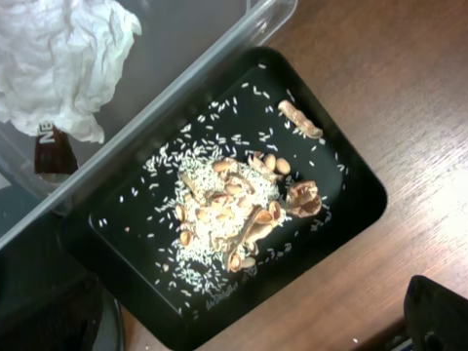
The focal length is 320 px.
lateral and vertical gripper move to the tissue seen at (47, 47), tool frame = 16 centimetres to the left, 6 centimetres up
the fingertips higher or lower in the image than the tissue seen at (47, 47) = lower
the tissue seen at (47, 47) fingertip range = 25 centimetres
